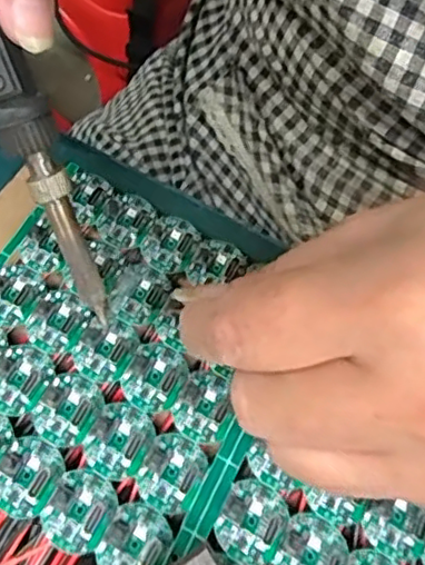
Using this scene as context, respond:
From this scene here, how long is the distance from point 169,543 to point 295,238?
18.6 centimetres

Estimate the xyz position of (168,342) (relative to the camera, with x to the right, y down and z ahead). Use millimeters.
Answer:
(-15, 18, 220)

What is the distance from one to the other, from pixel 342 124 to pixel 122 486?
0.593ft

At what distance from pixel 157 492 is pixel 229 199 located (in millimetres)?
206

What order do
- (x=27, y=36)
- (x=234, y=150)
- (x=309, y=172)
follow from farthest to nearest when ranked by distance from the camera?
(x=234, y=150)
(x=309, y=172)
(x=27, y=36)

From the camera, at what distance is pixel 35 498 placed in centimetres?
19.9

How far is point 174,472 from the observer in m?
0.206

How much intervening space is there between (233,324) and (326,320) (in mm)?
23

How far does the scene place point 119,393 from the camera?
21.3 centimetres

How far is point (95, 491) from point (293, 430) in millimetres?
74

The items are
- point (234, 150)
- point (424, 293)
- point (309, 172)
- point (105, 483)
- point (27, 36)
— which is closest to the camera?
point (424, 293)

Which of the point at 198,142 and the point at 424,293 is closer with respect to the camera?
the point at 424,293

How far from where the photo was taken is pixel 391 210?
17.6 cm

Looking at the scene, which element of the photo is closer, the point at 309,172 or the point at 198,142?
the point at 309,172

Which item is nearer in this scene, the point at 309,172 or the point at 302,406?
the point at 302,406

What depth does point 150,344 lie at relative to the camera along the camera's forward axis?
0.220 m

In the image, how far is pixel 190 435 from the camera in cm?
21.1

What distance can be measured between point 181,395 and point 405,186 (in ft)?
0.485

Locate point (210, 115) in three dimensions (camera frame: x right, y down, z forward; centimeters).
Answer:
(-0.1, -9.6, 36.4)

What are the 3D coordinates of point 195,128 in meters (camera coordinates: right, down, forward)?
(-0.010, -0.092, 0.377)

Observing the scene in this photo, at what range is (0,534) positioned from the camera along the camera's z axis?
0.655 ft

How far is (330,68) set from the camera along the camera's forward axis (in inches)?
10.34

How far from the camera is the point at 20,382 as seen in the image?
0.691ft
